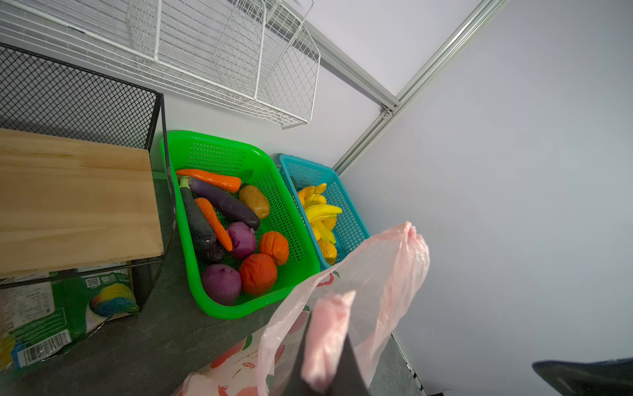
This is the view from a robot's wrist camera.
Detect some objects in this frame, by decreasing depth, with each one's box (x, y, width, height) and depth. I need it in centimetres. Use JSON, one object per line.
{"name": "blue plastic basket", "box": [280, 154, 91, 116], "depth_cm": 74.2}
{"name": "yellow banana", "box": [313, 221, 23, 23], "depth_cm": 67.3}
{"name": "yellow banana", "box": [305, 204, 37, 18], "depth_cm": 62.5}
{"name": "orange carrot", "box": [176, 169, 66, 24], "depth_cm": 54.6}
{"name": "purple eggplant", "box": [188, 177, 72, 53], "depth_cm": 49.6}
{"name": "green plastic basket", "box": [168, 131, 151, 188], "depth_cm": 49.0}
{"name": "orange pumpkin", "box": [259, 231, 30, 35], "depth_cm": 48.2}
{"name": "orange carrot", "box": [195, 198, 37, 54], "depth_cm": 45.6}
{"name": "purple onion", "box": [226, 222, 31, 37], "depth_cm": 44.8}
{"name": "orange pumpkin", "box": [238, 254, 39, 42], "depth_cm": 41.8}
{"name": "purple eggplant", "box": [180, 180, 37, 85], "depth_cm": 37.7}
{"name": "purple onion", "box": [201, 264, 40, 42], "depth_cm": 37.2}

